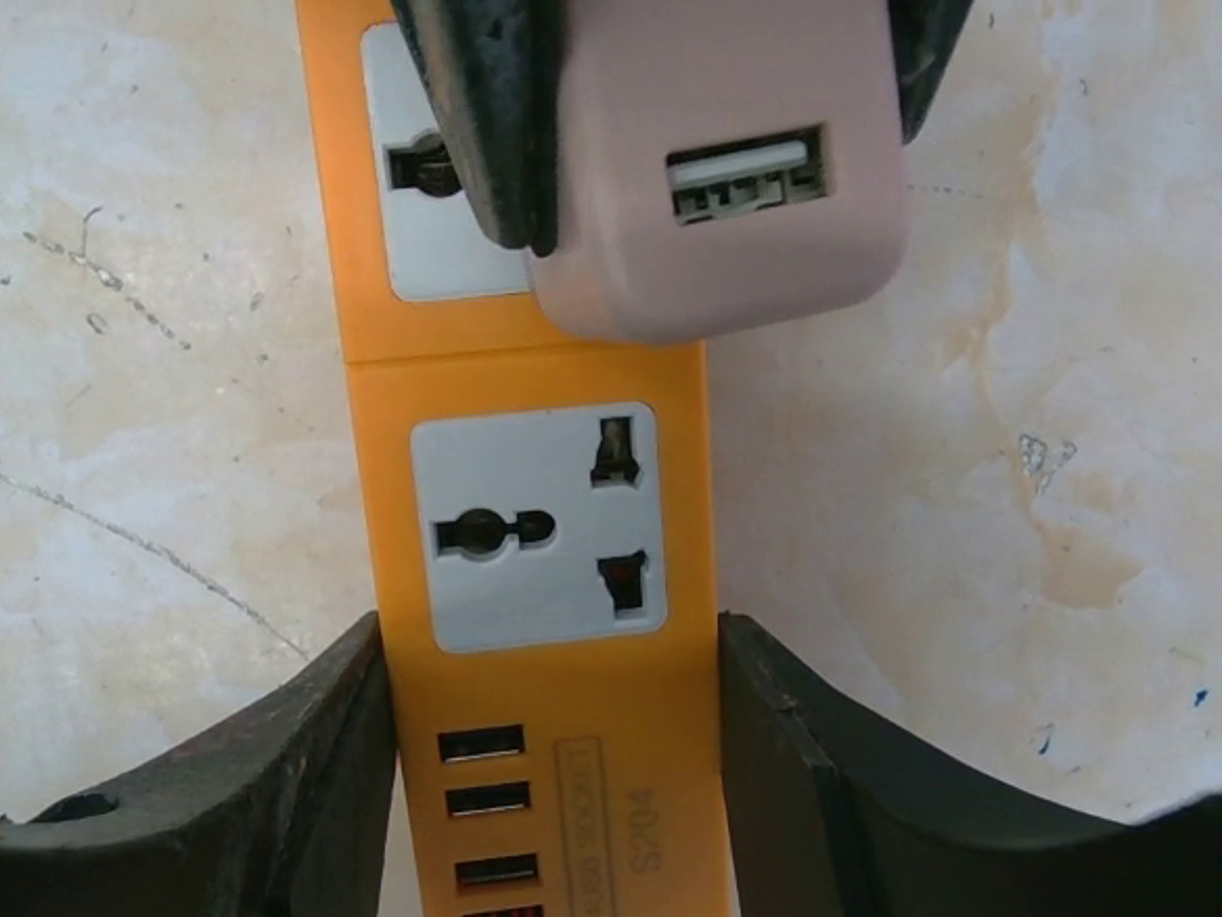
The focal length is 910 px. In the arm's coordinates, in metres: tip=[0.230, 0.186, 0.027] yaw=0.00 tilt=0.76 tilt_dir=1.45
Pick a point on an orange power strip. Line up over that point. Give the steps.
Orange power strip: pixel (559, 727)
Going straight down, the gripper lands at: (570, 633)
Gap right in the image ≈ -0.004 m
Gap up in the image ≈ -0.010 m
Image right, in the arm's axes = (cos(yaw), sin(yaw)) = (cos(0.00), sin(0.00)) = (1.000, 0.000)
Image up, in the arm's axes = (-sin(yaw), cos(yaw)) = (0.000, 1.000)
Move = gap right × image right + gap up × image up = -0.004 × (1.000, 0.000) + (-0.010) × (0.000, 1.000) = (-0.004, -0.010) m
Goal = tip + move = (0.230, 0.186) + (-0.004, -0.010) = (0.226, 0.176) m
Length of the move = √((-0.004)² + (-0.010)²) = 0.011 m
Lined up already (within 0.02 m)? 0.011 < 0.02, so yes
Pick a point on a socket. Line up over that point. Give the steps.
Socket: pixel (536, 480)
Going straight down, the gripper lands at: (570, 633)
Gap right in the image ≈ -0.007 m
Gap up in the image ≈ 0.027 m
Image right, in the arm's axes = (cos(yaw), sin(yaw)) = (cos(0.00), sin(0.00)) = (1.000, 0.000)
Image up, in the arm's axes = (-sin(yaw), cos(yaw)) = (0.000, 1.000)
Move = gap right × image right + gap up × image up = -0.007 × (1.000, 0.000) + 0.027 × (0.000, 1.000) = (-0.007, 0.027) m
Goal = tip + move = (0.230, 0.186) + (-0.007, 0.027) = (0.223, 0.213) m
Length of the move = √((-0.007)² + 0.027²) = 0.028 m
Lined up already (within 0.02 m)? 0.028 ≥ 0.02, so no
